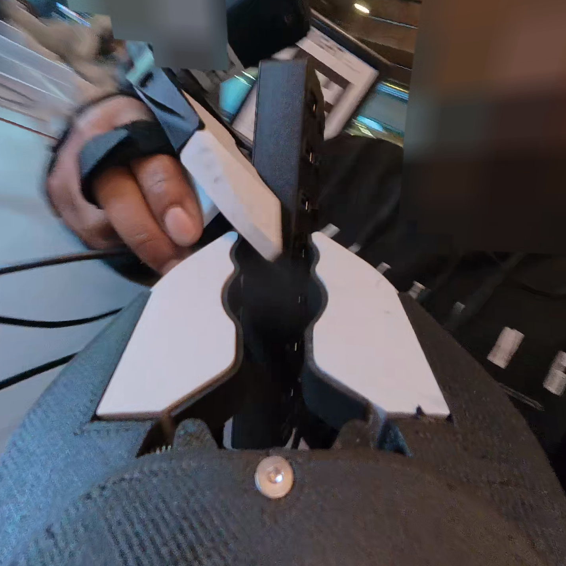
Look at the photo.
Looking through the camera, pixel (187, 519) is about 4.8 cm away.
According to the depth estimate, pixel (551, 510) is 5.4 cm from the camera.
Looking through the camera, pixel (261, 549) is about 4.6 cm away.
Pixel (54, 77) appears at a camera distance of 51.8 cm.
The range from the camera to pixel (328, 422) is 7.8 cm.
